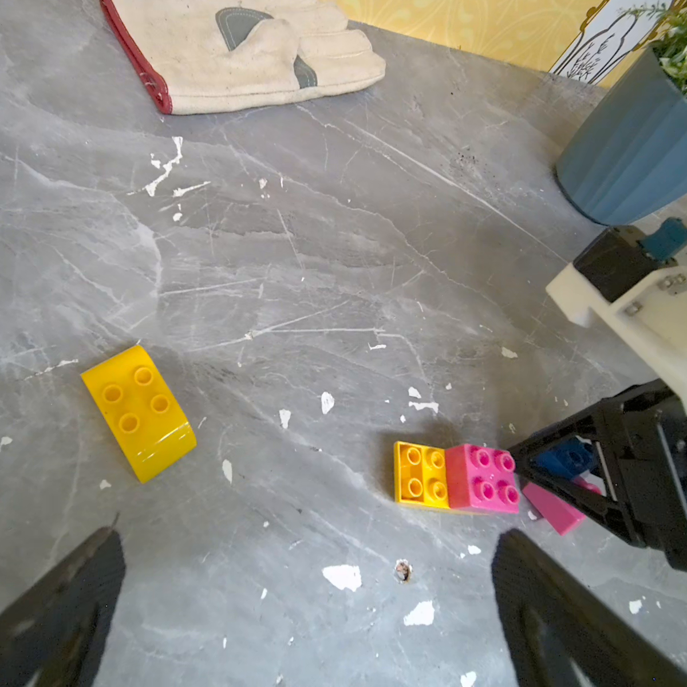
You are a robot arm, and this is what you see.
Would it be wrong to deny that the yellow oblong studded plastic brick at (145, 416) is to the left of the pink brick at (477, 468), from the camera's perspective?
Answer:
Yes
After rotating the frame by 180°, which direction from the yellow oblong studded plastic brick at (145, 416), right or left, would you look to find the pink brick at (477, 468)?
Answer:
Left
